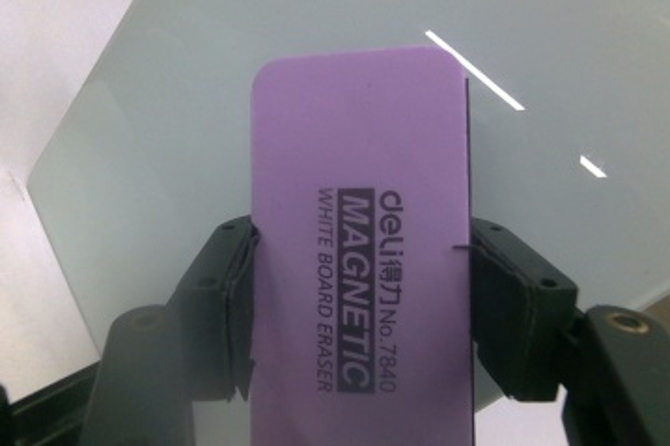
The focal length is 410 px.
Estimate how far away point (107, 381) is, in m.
0.053
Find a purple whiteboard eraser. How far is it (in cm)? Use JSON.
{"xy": [362, 355], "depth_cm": 7.8}
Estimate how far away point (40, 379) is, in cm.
17.4
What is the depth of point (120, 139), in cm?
18.6
